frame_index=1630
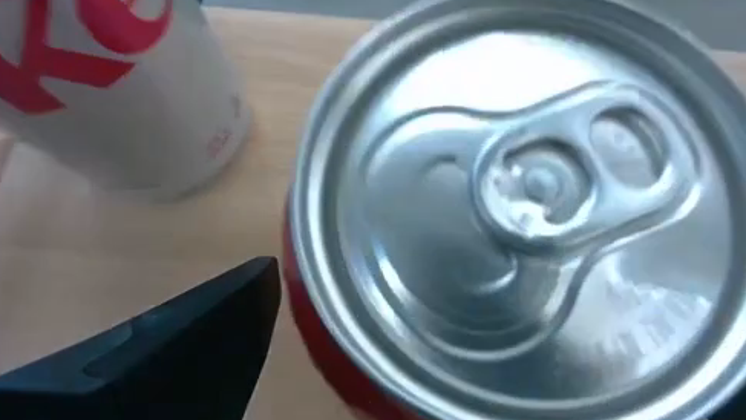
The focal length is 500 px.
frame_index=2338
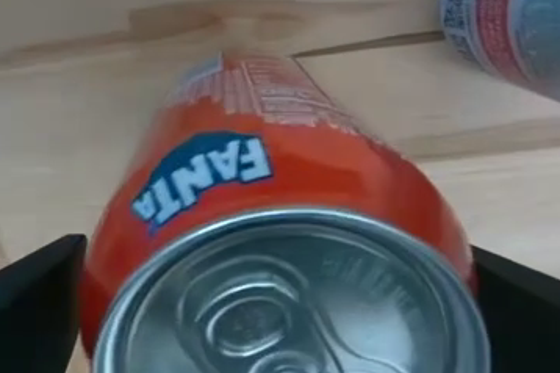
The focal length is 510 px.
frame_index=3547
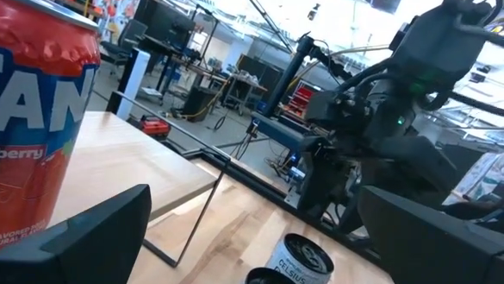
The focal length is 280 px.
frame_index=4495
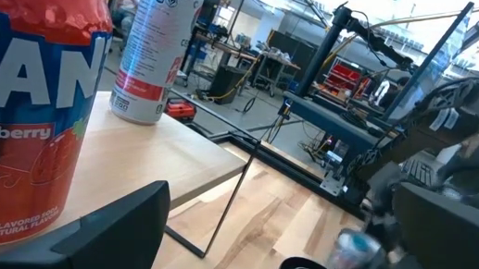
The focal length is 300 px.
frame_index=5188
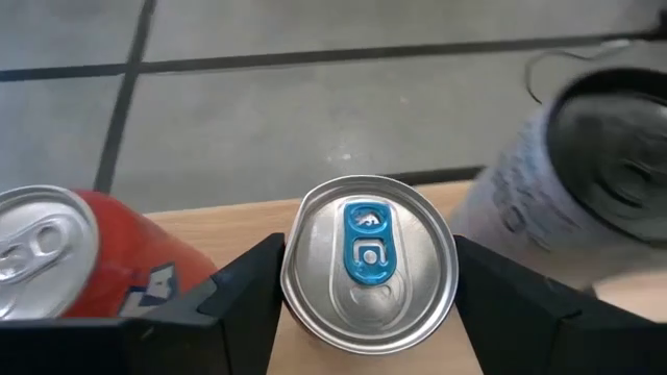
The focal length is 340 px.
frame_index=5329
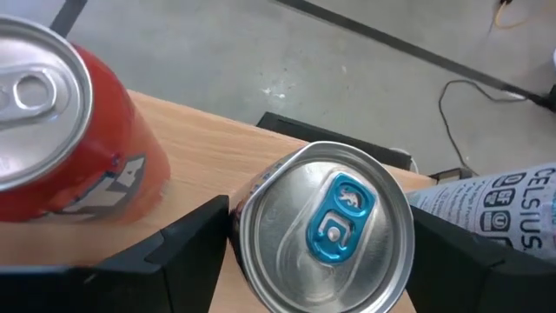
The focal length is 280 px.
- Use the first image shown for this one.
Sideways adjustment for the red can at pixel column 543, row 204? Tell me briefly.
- 0.6 cm to the right, roughly.
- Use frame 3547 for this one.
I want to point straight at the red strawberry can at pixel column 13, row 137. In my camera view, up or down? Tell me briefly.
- In the picture, up.
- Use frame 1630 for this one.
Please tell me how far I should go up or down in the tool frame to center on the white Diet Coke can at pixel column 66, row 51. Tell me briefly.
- Approximately 4.8 cm up.
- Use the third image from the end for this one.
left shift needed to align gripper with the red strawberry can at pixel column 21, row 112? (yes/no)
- yes
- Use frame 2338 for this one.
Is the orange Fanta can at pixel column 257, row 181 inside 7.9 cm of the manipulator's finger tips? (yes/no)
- yes
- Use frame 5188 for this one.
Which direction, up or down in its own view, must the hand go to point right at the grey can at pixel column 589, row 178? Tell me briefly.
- Move the hand up.
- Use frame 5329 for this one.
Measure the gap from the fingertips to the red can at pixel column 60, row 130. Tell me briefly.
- That's about 8.4 cm.
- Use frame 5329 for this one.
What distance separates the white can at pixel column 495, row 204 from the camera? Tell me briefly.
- Around 9.8 cm.
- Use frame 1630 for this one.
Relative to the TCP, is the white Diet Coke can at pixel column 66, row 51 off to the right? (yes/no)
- no
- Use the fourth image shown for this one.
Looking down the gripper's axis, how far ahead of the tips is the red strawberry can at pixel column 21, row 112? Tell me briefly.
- Around 1.3 cm to go.
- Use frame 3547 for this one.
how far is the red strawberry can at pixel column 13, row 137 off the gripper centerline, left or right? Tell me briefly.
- 10.2 cm to the left.
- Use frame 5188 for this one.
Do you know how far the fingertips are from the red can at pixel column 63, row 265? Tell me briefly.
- It measures 10.1 cm.
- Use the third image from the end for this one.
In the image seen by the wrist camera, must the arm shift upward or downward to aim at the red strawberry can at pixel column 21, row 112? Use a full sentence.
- Head up to aim at the red strawberry can at pixel column 21, row 112.
